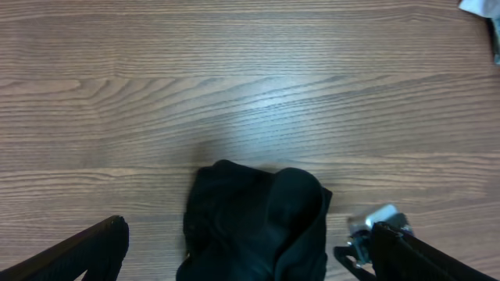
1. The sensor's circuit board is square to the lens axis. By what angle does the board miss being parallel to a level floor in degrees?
4°.
